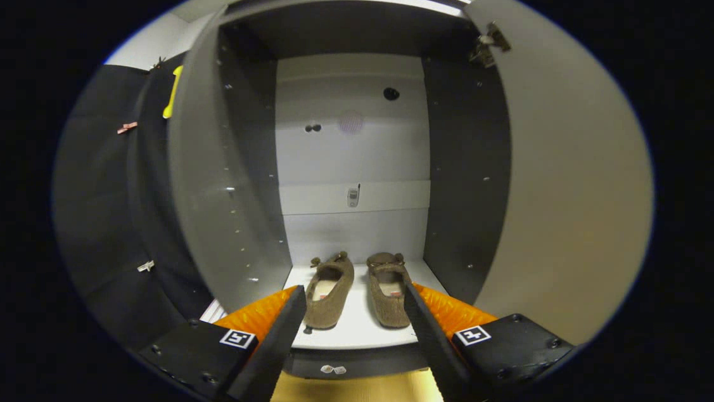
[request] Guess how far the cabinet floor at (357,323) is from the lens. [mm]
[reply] 298
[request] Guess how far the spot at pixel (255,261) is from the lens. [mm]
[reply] 294
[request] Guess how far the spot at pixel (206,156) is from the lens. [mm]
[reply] 188
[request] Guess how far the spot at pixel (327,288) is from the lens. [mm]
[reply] 379
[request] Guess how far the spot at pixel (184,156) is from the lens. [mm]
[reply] 149
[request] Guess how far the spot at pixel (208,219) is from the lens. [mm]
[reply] 189
